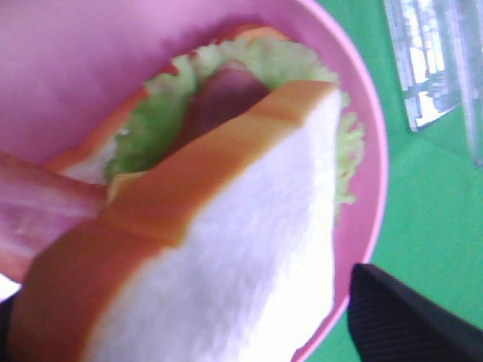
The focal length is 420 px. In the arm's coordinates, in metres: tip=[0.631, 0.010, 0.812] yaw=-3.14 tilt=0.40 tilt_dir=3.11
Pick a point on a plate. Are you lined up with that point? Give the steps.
Plate: pixel (34, 71)
Where the gripper would land: (143, 202)
Offset right in the image ≈ -0.037 m
Offset up in the image ≈ 0.055 m
Image right, in the arm's axes = (cos(yaw), sin(yaw)) = (cos(-3.14), sin(-3.14)) = (-1.000, -0.002)
Image up, in the arm's axes = (-sin(yaw), cos(yaw)) = (0.002, -1.000)
Move = offset right × image right + offset up × image up = -0.037 × (-1.000, -0.002) + 0.055 × (0.002, -1.000) = (0.037, -0.055) m
Target = tip + move = (0.631, 0.010) + (0.037, -0.055) = (0.668, -0.045) m
Length of the move = √(0.037² + (-0.055)²) = 0.066 m
Lined up (within 0.02 m)? 0.066 ≥ 0.02, so no
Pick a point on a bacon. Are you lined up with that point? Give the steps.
Bacon: pixel (3, 207)
Where the gripper would land: (143, 202)
Offset right in the image ≈ -0.052 m
Offset up in the image ≈ 0.013 m
Image right, in the arm's axes = (cos(yaw), sin(yaw)) = (cos(-3.14), sin(-3.14)) = (-1.000, -0.002)
Image up, in the arm's axes = (-sin(yaw), cos(yaw)) = (0.002, -1.000)
Move = offset right × image right + offset up × image up = -0.052 × (-1.000, -0.002) + 0.013 × (0.002, -1.000) = (0.052, -0.013) m
Target = tip + move = (0.631, 0.010) + (0.052, -0.013) = (0.683, -0.003) m
Length of the move = √(0.052² + (-0.013)²) = 0.054 m
Lined up (within 0.02 m)? 0.054 ≥ 0.02, so no
